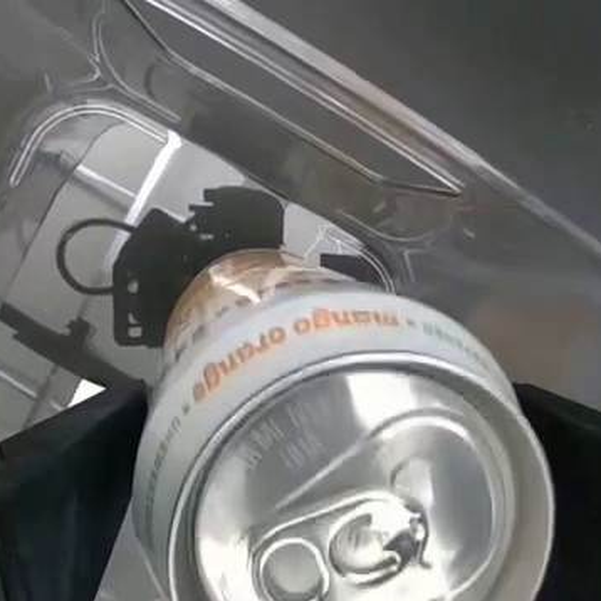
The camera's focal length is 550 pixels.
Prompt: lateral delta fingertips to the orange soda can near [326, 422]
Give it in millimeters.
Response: left 4 millimeters

